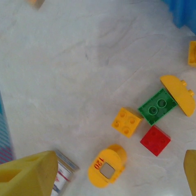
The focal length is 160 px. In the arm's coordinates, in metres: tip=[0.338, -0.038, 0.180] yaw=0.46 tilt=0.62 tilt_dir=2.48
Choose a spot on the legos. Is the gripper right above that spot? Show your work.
Legos: pixel (158, 107)
Going straight down, the gripper lands at: (149, 132)
Gap right in the picture ≈ 0.013 m
Gap up in the picture ≈ 0.036 m
Picture right, in the arm's axes = (cos(yaw), sin(yaw)) = (cos(0.46), sin(0.46)) = (0.896, 0.444)
Picture up, in the arm's axes = (-sin(yaw), cos(yaw)) = (-0.444, 0.896)
Move = gap right × picture right + gap up × picture up = 0.013 × (0.896, 0.444) + 0.036 × (-0.444, 0.896) = (-0.004, 0.038) m
New position = tip + move = (0.338, -0.038) + (-0.004, 0.038) = (0.334, 0.000) m
Distance to move = √((-0.004)² + 0.038²) = 0.038 m
Lined up (within 0.02 m)? 0.038 ≥ 0.02, so no
